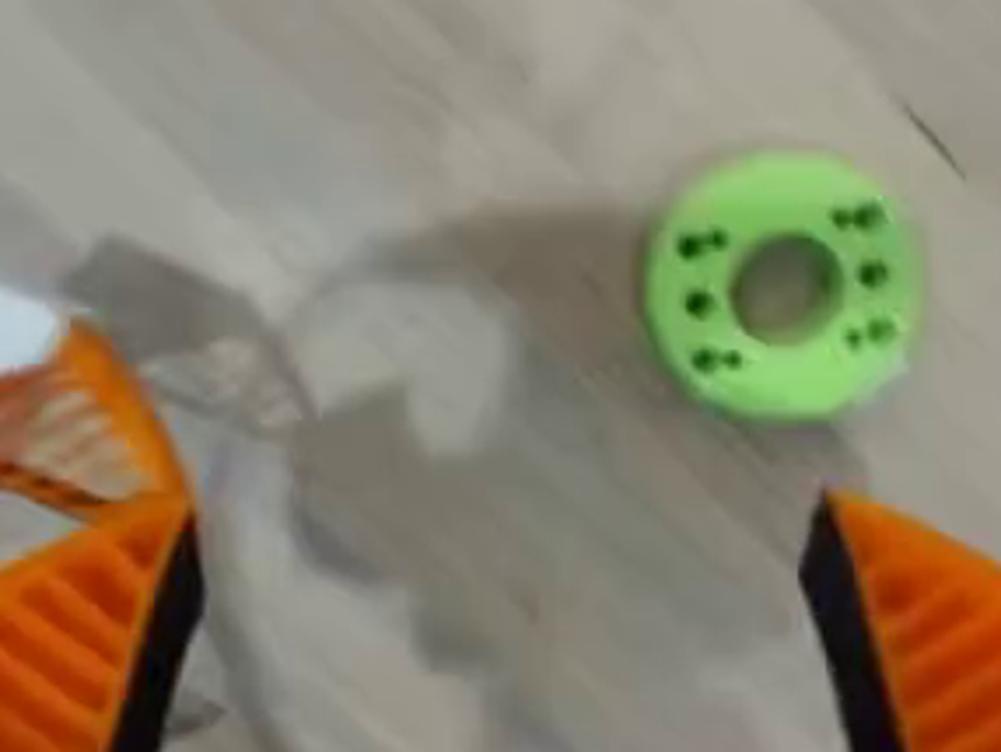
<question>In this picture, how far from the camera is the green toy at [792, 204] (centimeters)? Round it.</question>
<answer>41cm</answer>
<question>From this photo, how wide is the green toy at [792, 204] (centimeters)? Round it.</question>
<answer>9cm</answer>
